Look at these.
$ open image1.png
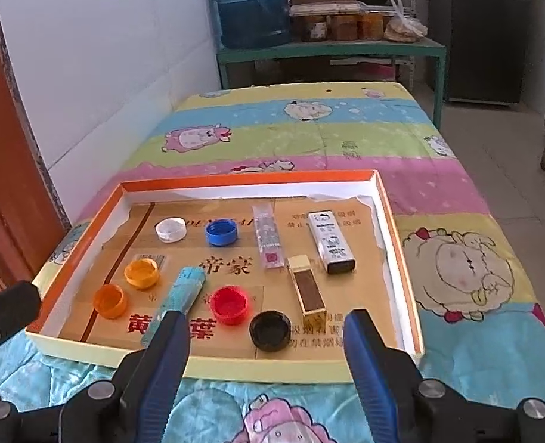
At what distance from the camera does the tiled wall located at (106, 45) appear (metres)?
0.495 m
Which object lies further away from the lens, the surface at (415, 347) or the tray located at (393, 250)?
the tray located at (393, 250)
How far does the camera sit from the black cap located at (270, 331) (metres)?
0.263 m
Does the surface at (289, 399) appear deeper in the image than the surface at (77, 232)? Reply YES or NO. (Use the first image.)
NO
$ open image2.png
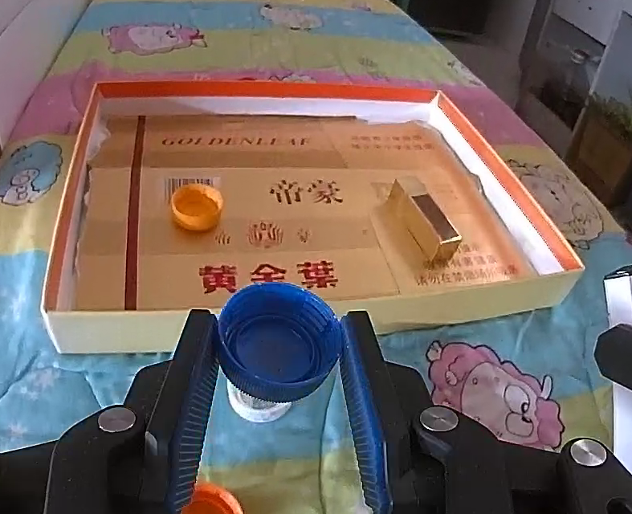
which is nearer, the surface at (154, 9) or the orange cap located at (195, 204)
the orange cap located at (195, 204)
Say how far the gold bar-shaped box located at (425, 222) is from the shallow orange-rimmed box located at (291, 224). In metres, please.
0.083 m
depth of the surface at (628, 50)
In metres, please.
1.253 m
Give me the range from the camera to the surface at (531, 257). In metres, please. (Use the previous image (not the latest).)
0.975 m
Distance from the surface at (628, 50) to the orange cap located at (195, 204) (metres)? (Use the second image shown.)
1.566 m
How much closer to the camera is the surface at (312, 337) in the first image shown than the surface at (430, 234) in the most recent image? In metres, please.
0.041 m
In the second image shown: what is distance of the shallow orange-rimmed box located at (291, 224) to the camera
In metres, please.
0.304 m
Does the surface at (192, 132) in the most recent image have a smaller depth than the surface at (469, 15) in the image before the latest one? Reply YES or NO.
YES
